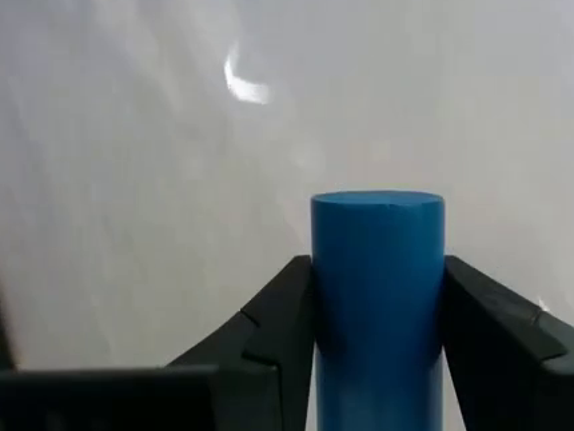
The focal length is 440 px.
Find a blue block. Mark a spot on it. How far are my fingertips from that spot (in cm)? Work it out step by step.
Where the fingertips would meet: at (386, 282), depth ≈ 10.9 cm
Blue block: at (378, 228), depth ≈ 8.6 cm
Ahead = object depth - fingertip depth = 8.6 - 10.9 = -2.3 cm
Right of the fingertips ≈ -0.4 cm
Down from the fingertips ≈ -1.4 cm
Straight-line distance = sqrt(ahead^2 + right^2 + down^2) = sqrt((-2.3)^2 + (-0.4)^2 + (-1.4)^2) = 2.7 cm
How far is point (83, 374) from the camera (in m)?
0.036
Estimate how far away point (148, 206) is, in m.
0.238
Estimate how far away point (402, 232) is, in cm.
8.7
